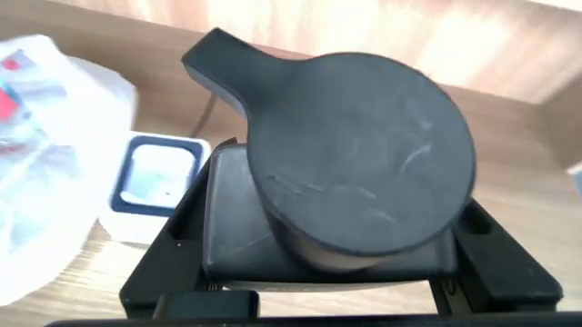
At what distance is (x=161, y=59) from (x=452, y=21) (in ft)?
1.52

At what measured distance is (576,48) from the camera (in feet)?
1.49

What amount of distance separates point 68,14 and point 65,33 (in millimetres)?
51

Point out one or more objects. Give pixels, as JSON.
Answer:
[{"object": "black lidded tub", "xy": [364, 154]}]

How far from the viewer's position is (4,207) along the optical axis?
334 mm

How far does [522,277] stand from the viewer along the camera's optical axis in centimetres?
7.0

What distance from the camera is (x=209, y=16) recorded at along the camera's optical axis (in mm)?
497

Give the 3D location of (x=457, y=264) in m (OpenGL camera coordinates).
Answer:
(0.044, -0.027, -0.077)

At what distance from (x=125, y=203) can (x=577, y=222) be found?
0.63 m

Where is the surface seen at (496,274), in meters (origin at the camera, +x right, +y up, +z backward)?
(0.050, -0.028, -0.071)

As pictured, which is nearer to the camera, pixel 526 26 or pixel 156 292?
pixel 156 292

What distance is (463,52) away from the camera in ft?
1.58

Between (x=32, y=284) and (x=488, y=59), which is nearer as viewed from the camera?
(x=32, y=284)

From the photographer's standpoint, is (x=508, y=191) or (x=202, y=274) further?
(x=508, y=191)

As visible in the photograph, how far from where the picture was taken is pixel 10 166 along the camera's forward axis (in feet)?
1.18

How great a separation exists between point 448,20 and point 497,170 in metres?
0.25

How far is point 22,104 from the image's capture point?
0.40 m

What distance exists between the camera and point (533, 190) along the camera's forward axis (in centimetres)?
46.5
